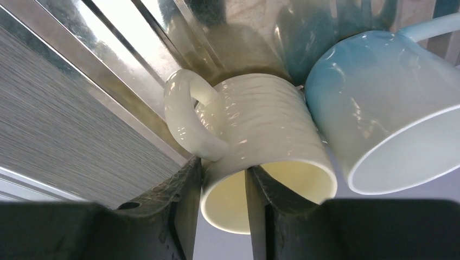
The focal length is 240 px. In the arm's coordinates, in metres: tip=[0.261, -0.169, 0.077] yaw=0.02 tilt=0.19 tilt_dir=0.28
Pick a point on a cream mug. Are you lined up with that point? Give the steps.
Cream mug: pixel (248, 128)
Going straight down, the gripper lands at: (208, 97)
Error right in the image ≈ 0.018 m
Error up in the image ≈ 0.017 m (as if seen from straight overhead; perspective puts the point's pixel below the landing spot)
Image right, in the arm's axes = (cos(yaw), sin(yaw)) = (cos(0.02), sin(0.02)) = (1.000, 0.020)
Image up, in the arm's axes = (-sin(yaw), cos(yaw)) = (-0.020, 1.000)
Move = error right × image right + error up × image up = 0.018 × (1.000, 0.020) + 0.017 × (-0.020, 1.000) = (0.018, 0.017) m
Goal = tip + move = (0.261, -0.169) + (0.018, 0.017) = (0.279, -0.152) m
Length of the move = √(0.018² + 0.017²) = 0.025 m
Lined up (within 0.02 m)? 0.025 ≥ 0.02, so no
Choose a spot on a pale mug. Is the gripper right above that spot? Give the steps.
Pale mug: pixel (382, 88)
Going straight down, the gripper lands at: (208, 97)
Error right in the image ≈ 0.093 m
Error up in the image ≈ 0.043 m
Image right, in the arm's axes = (cos(yaw), sin(yaw)) = (cos(0.02), sin(0.02)) = (1.000, 0.020)
Image up, in the arm's axes = (-sin(yaw), cos(yaw)) = (-0.020, 1.000)
Move = error right × image right + error up × image up = 0.093 × (1.000, 0.020) + 0.043 × (-0.020, 1.000) = (0.092, 0.045) m
Goal = tip + move = (0.261, -0.169) + (0.092, 0.045) = (0.353, -0.124) m
Length of the move = √(0.092² + 0.045²) = 0.102 m
Lined up (within 0.02 m)? 0.102 ≥ 0.02, so no
